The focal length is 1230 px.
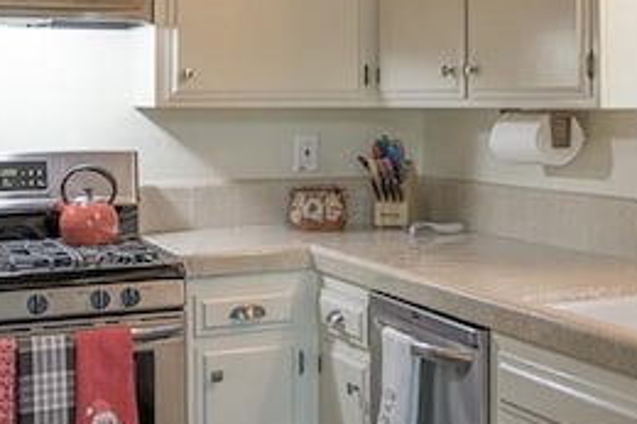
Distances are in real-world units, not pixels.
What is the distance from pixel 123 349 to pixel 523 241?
3.56 feet

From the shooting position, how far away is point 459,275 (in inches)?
107

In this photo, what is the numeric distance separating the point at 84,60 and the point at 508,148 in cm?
132

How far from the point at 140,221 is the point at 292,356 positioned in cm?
75

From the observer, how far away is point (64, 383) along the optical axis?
3018mm

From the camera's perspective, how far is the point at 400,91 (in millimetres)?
3567

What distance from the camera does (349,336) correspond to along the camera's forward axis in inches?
122

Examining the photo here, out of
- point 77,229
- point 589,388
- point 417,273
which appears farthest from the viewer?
point 77,229

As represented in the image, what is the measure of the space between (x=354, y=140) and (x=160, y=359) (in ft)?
3.85

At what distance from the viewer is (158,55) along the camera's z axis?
3.52 meters

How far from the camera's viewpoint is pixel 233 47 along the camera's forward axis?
3.56m

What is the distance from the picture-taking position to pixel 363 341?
3016 mm

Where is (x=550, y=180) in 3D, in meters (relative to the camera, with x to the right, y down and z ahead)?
(0.62, -0.08, 3.27)

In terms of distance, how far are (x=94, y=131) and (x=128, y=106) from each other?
0.12 m

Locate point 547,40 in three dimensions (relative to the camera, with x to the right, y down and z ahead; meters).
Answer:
(0.52, -0.39, 2.75)

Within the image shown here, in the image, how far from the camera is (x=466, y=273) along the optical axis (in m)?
2.75

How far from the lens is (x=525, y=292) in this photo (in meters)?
2.45

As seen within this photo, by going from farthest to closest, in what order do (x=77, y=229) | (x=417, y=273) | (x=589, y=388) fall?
1. (x=77, y=229)
2. (x=417, y=273)
3. (x=589, y=388)

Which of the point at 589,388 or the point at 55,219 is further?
the point at 55,219

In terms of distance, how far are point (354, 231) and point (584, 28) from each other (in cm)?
131

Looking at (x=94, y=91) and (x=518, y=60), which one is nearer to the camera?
(x=518, y=60)

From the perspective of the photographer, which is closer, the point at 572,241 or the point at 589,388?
the point at 589,388

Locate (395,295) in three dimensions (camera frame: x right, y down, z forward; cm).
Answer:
(18, 19, 282)
